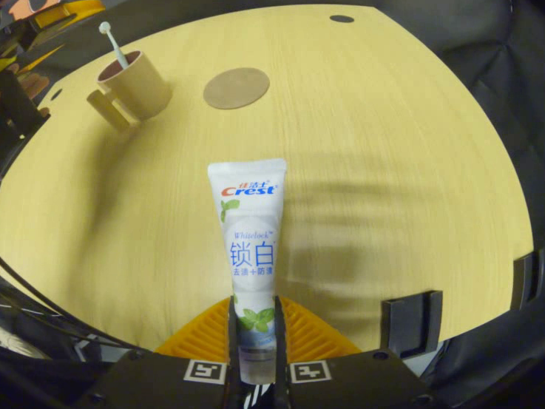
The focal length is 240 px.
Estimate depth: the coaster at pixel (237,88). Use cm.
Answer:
approximately 28.2 cm
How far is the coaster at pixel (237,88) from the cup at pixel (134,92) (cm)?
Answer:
approximately 14.3 cm
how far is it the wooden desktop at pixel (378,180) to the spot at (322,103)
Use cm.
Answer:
approximately 12.4 cm
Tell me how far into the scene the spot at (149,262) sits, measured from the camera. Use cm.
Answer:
approximately 21.9 cm
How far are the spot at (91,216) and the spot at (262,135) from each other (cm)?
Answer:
approximately 25.7 cm
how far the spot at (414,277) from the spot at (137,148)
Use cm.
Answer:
approximately 36.6 cm
